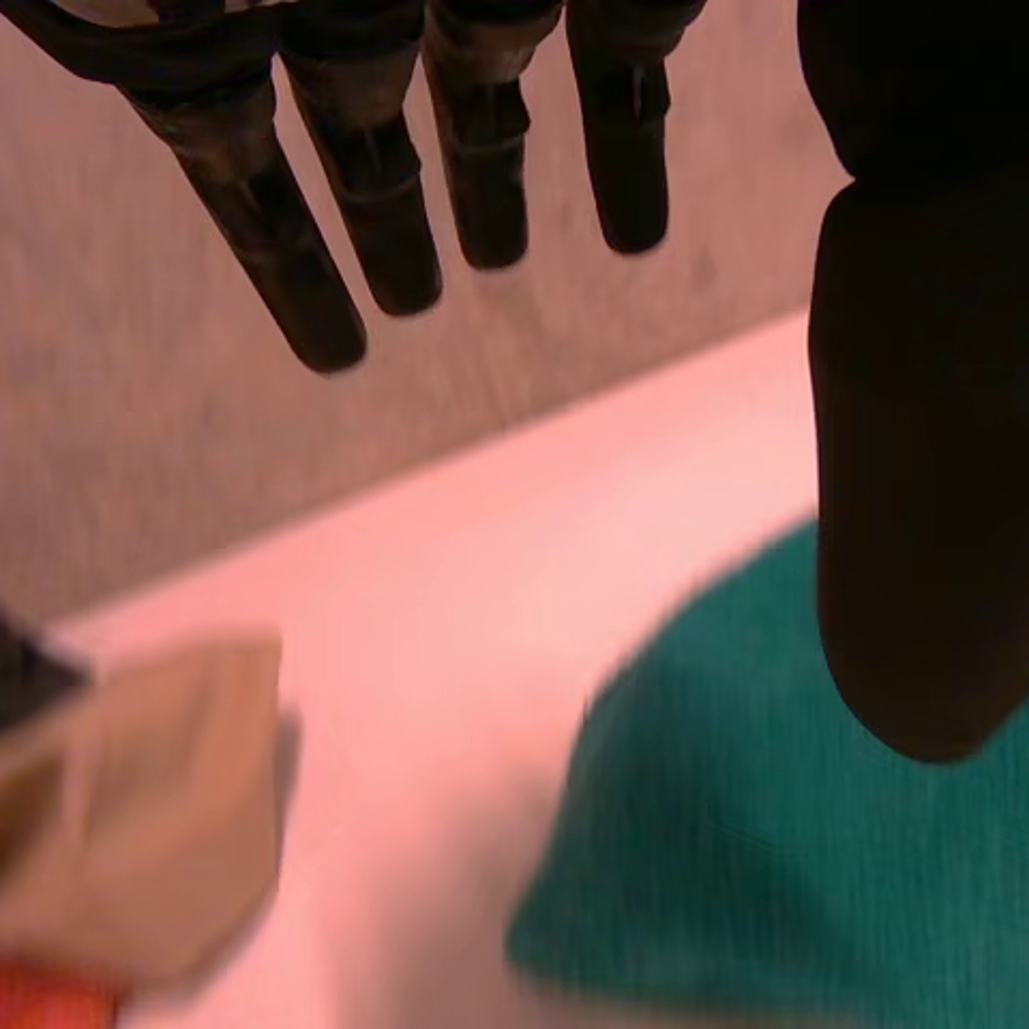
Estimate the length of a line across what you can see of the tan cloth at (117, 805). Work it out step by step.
Physical size ≈ 9.5 cm
Edge pixels: (117, 667), (117, 985)
Size in pixels = 985 - 667 = 318 px
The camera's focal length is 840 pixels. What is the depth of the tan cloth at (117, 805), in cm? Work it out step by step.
Distance = focal length * physical size / size in pixels = 840 * 9.5 / 318 = 25.1 cm
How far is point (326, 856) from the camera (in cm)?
27.9
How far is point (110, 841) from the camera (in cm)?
23.2
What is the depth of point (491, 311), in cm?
67.0
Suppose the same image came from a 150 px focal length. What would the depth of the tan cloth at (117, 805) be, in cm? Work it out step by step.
Distance = focal length * physical size / size in pixels = 150 * 9.5 / 318 = 4.5 cm
